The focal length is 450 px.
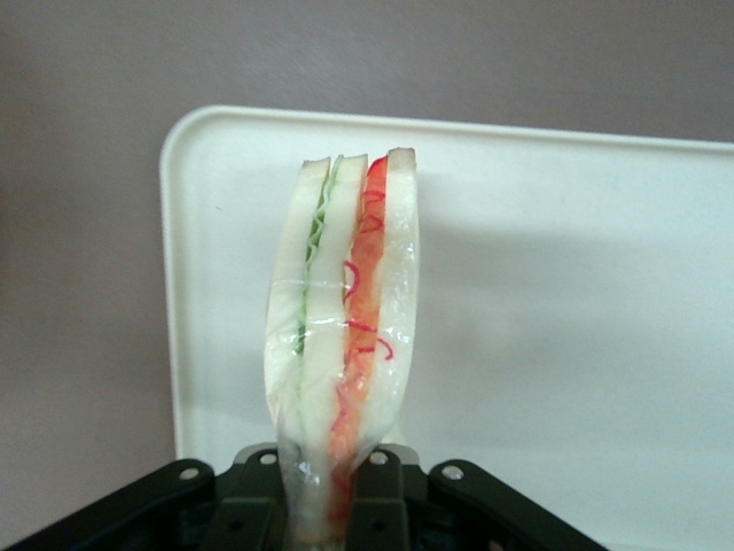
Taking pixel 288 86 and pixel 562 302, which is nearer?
pixel 288 86

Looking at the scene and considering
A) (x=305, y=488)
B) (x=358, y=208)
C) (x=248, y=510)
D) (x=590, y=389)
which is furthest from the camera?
(x=590, y=389)

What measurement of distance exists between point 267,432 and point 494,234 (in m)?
0.18

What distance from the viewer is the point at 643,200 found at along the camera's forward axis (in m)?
0.23

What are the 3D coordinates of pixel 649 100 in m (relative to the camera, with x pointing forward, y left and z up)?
(0.216, -0.137, 0.089)

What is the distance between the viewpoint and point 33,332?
0.891 feet

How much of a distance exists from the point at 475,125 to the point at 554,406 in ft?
0.55

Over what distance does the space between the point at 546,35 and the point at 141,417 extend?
1.040 feet

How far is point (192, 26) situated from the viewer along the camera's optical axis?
0.724 feet

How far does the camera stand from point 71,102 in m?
0.23

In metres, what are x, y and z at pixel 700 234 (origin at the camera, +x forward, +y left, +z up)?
(0.231, -0.173, 0.024)

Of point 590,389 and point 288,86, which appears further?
point 590,389

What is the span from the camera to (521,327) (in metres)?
0.25

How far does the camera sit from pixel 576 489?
0.911 feet

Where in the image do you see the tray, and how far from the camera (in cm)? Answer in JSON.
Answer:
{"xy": [574, 287], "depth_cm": 24.3}

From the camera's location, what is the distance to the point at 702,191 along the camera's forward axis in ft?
0.74

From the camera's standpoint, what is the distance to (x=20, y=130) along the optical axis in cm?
23.9

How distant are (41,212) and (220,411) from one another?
0.15 m

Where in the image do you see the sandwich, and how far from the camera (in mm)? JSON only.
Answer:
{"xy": [344, 333], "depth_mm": 130}
